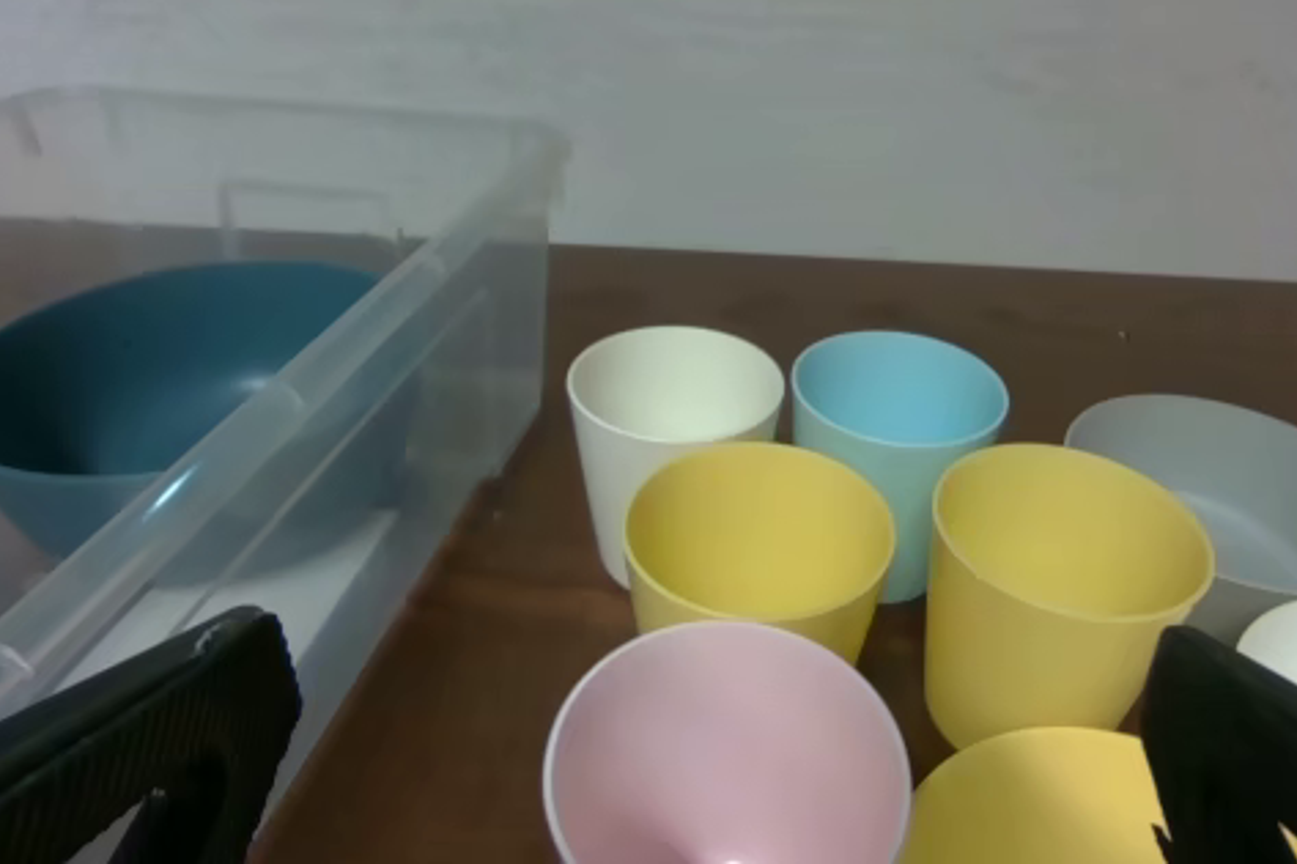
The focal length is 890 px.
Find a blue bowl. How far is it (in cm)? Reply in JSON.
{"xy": [94, 388], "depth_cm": 36.2}
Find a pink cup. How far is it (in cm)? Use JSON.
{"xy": [728, 755], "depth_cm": 23.0}
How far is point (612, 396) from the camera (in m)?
0.342
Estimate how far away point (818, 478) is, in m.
0.276
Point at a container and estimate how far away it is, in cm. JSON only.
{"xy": [50, 193], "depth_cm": 41.9}
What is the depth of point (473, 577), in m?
0.344
